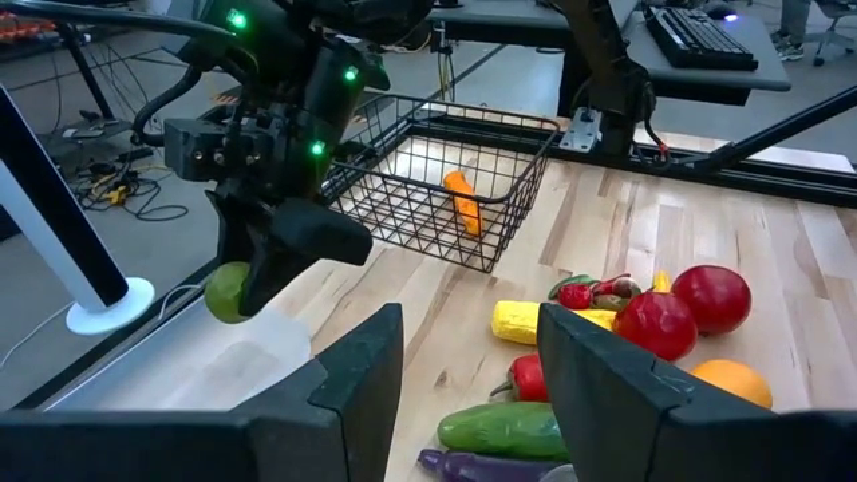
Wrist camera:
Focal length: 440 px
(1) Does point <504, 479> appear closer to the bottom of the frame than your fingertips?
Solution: Yes.
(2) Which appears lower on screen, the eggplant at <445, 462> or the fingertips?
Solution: The eggplant at <445, 462>.
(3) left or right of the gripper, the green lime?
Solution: Left.
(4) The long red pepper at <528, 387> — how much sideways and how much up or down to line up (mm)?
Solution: Right 71 mm; down 184 mm.
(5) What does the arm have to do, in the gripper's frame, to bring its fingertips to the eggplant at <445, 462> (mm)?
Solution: Left 1 mm; down 209 mm; forward 152 mm.
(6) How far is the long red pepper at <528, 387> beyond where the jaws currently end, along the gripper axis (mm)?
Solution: 208 mm.
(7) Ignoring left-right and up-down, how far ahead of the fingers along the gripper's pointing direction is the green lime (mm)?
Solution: 195 mm.
